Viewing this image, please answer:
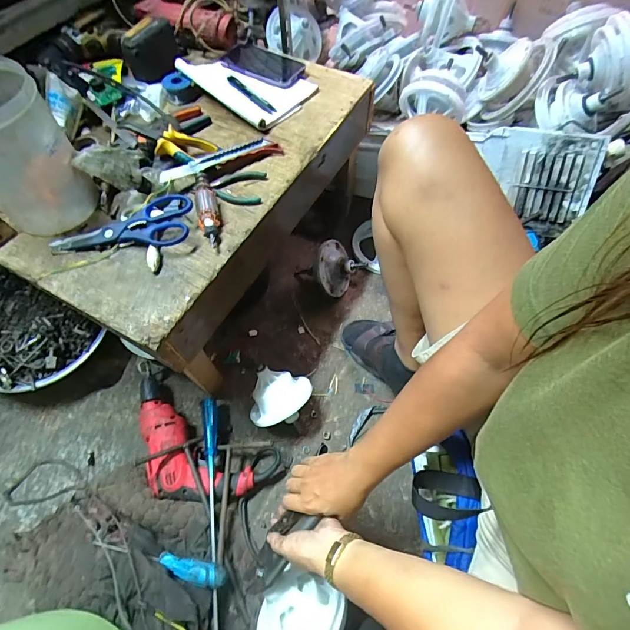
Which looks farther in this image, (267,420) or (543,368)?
(267,420)

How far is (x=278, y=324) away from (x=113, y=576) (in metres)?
0.512

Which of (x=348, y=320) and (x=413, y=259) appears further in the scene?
(x=348, y=320)

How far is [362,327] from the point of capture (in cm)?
80.9

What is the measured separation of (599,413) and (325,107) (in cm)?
66.5

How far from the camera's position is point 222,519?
637mm

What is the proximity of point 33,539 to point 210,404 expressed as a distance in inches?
14.08

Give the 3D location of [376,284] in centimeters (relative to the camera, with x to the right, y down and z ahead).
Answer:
(14.8, -7.3, 91.2)

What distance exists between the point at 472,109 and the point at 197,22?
0.607 metres

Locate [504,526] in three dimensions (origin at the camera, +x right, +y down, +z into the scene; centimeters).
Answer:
(14.4, 16.1, 29.0)

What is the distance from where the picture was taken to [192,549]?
1.992ft

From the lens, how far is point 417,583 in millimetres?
339

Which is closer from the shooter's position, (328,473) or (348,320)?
(328,473)

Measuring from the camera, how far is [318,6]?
930 millimetres

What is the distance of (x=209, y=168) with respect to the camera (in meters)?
0.592

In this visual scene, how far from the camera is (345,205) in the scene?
3.276ft

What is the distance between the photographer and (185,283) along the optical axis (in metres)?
0.517

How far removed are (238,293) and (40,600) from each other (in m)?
0.580

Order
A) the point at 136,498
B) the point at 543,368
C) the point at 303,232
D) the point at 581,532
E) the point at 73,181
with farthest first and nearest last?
the point at 303,232 → the point at 136,498 → the point at 73,181 → the point at 543,368 → the point at 581,532

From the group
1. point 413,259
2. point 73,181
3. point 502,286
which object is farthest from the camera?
point 73,181

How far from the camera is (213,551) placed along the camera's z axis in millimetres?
603

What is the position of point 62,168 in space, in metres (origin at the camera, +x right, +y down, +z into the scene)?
(-0.336, -0.196, 0.506)

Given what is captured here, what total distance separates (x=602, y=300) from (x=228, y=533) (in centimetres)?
64.4
